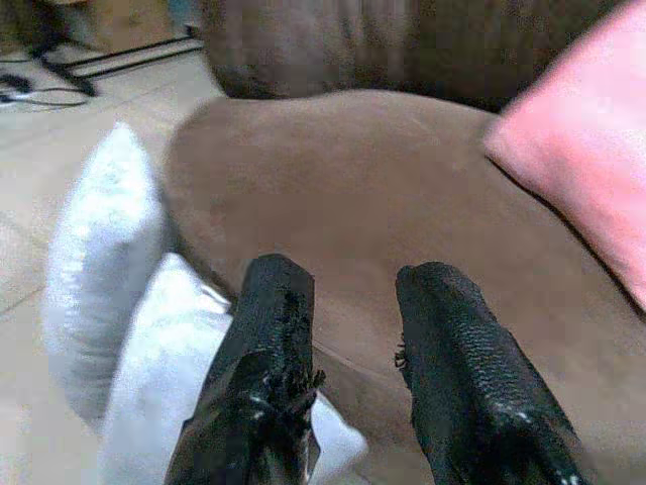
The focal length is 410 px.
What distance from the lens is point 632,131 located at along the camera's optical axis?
0.352m

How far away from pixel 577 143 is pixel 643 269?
0.422 ft

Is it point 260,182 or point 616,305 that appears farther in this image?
point 260,182

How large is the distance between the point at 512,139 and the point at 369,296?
266 mm

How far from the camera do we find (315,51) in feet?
2.040

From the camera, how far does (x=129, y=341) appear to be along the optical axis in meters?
0.402

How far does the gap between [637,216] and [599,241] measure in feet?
0.132

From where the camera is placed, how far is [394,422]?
0.331 m

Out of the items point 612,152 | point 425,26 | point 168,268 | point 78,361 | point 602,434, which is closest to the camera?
point 602,434

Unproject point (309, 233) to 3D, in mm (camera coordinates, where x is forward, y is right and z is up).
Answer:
(380, -13, 5)

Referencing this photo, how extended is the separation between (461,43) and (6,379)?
35.80 inches

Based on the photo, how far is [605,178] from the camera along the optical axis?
0.361 metres

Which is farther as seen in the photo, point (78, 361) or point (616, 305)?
point (78, 361)

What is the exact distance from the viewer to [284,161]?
457mm

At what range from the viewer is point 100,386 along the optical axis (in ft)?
1.717

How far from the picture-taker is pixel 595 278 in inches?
14.15

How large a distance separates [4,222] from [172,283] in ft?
2.570

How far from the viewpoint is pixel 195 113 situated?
0.609 metres

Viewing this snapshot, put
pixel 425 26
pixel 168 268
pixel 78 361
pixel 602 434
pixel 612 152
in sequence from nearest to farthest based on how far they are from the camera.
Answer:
pixel 602 434 < pixel 612 152 < pixel 168 268 < pixel 78 361 < pixel 425 26

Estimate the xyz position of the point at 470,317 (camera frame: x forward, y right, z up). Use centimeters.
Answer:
(6.9, 2.5, -1.3)

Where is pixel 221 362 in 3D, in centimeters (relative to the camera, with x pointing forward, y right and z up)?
(6.5, -1.6, -2.0)

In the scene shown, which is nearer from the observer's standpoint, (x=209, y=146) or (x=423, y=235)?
(x=423, y=235)

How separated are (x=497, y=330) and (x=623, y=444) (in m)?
0.331
